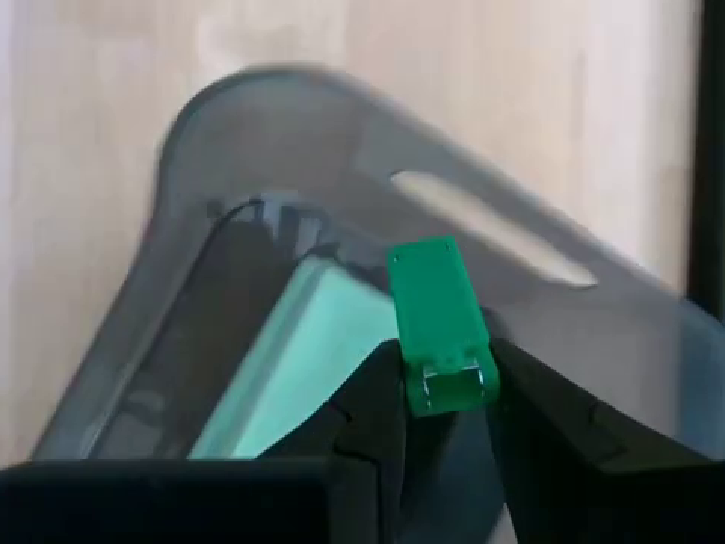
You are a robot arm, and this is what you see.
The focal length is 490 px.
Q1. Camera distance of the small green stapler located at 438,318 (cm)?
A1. Close to 9.7 centimetres.

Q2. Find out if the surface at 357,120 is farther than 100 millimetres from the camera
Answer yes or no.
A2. yes

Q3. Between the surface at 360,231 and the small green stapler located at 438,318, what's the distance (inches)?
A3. My estimate is 3.1 inches.

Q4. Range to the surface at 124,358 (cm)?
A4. Roughly 15.3 centimetres.

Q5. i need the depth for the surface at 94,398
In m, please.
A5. 0.151 metres from the camera.

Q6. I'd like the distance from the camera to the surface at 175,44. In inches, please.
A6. Around 6.1 inches.

